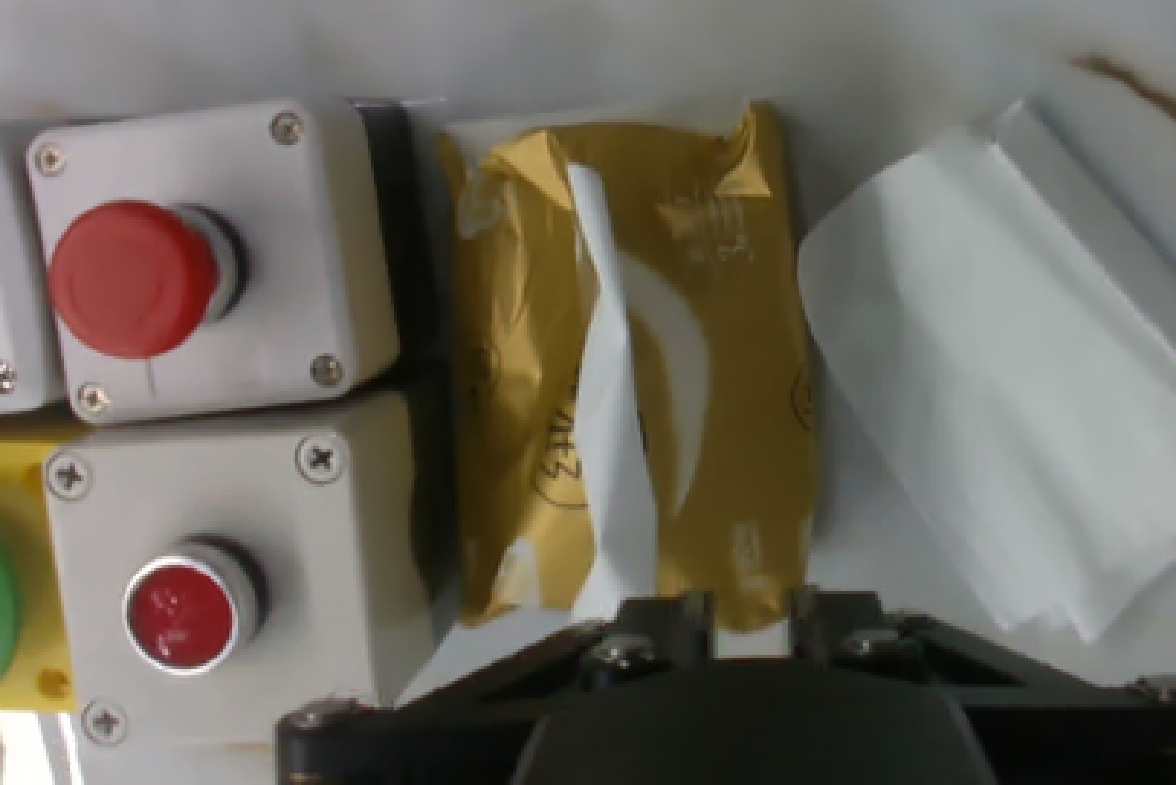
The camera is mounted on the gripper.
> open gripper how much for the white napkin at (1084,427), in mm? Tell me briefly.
It measures about 95 millimeters.
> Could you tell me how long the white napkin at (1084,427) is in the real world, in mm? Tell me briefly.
I'd put the white napkin at (1084,427) at 135 millimeters.
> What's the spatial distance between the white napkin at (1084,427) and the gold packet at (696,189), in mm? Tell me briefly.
About 128 millimeters.
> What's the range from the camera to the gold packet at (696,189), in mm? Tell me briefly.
It's roughly 326 millimeters from the lens.
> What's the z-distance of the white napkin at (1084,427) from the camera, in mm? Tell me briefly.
It's roughly 361 millimeters from the lens.
